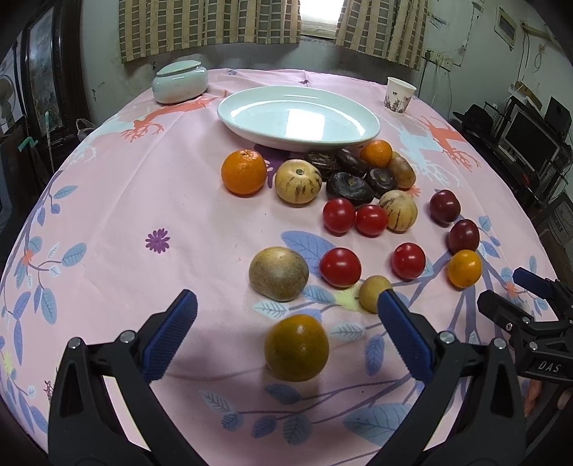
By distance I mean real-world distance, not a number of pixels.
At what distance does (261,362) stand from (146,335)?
82mm

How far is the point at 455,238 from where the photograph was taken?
0.182 metres

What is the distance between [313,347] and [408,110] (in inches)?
23.81

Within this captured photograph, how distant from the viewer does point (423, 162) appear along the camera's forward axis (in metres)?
0.300

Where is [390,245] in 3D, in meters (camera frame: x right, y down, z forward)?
(0.100, 0.017, 0.194)

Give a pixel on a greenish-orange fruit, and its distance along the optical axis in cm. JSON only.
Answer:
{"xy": [296, 346], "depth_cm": 10.4}

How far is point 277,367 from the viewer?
0.104 meters

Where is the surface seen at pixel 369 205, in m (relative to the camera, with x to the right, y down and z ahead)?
(0.077, -0.020, 0.193)

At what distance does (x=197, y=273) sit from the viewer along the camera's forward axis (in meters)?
0.162

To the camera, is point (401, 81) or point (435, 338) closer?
point (435, 338)

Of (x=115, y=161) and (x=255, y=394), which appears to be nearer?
(x=255, y=394)

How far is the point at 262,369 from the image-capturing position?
120mm

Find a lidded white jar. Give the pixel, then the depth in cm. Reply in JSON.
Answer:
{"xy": [179, 82], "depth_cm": 35.8}

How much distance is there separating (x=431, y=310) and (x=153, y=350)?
199mm

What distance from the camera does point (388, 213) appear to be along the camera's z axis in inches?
7.68

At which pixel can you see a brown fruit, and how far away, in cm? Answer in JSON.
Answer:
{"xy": [279, 273], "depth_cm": 14.0}

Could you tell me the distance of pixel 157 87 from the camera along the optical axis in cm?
35.6

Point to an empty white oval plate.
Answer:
[371,125]

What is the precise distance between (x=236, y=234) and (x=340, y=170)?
0.134 meters

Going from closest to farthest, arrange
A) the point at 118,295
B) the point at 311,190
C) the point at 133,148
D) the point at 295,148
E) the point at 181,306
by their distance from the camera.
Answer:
the point at 181,306, the point at 118,295, the point at 311,190, the point at 295,148, the point at 133,148

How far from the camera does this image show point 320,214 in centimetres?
21.3
